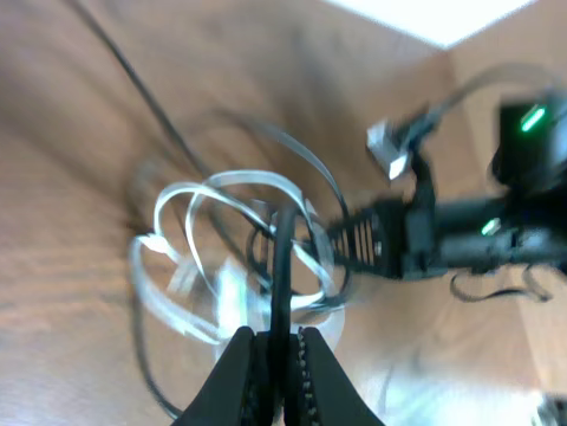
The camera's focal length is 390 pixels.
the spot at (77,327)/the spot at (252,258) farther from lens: The spot at (252,258)
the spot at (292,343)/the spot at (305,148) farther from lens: The spot at (305,148)
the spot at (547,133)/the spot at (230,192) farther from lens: The spot at (230,192)
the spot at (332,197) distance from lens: 48.3 centimeters
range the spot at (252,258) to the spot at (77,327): 16.4 centimeters
